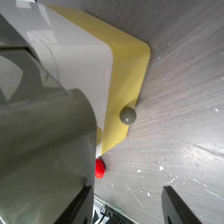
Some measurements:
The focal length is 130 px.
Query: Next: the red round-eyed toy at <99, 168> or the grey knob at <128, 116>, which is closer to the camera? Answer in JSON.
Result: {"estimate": "grey knob"}
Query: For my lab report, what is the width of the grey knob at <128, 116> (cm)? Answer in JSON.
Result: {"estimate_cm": 3}
